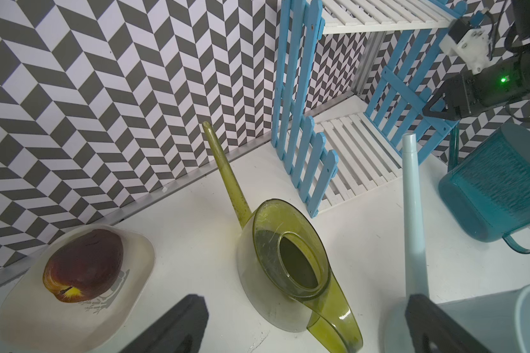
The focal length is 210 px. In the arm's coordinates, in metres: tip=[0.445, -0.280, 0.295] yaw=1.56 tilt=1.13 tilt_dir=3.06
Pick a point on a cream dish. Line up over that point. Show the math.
Cream dish: at (41, 322)
Spot straight below the gripper: (258, 332)
Error right in the image ≈ -0.285 m
Error up in the image ≈ 0.009 m
Image right, in the arm's axes = (cos(yaw), sin(yaw)) = (cos(1.56), sin(1.56)) = (0.011, 1.000)
Image up, in the arm's axes = (-sin(yaw), cos(yaw)) = (-1.000, 0.011)
Move = error right × image right + error up × image up = -0.285 × (0.011, 1.000) + 0.009 × (-1.000, 0.011) = (-0.012, -0.285) m
New position = tip + move = (0.445, -0.280) + (-0.012, -0.285) = (0.433, -0.565) m
Length of the move = √((-0.012)² + (-0.285)²) = 0.285 m
Lined up already (within 0.02 m)? 0.285 ≥ 0.02, so no
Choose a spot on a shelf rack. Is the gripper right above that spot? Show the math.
Shelf rack: at (377, 9)
Spot straight below the gripper: (258, 332)
Error right in the image ≈ 0.139 m
Error up in the image ≈ 0.370 m
Image right, in the arm's axes = (cos(yaw), sin(yaw)) = (cos(1.56), sin(1.56)) = (0.011, 1.000)
Image up, in the arm's axes = (-sin(yaw), cos(yaw)) = (-1.000, 0.011)
Move = error right × image right + error up × image up = 0.139 × (0.011, 1.000) + 0.370 × (-1.000, 0.011) = (-0.368, 0.143) m
New position = tip + move = (0.445, -0.280) + (-0.368, 0.143) = (0.077, -0.137) m
Length of the move = √((-0.368)² + 0.143²) = 0.395 m
Lined up (within 0.02 m)? 0.395 ≥ 0.02, so no
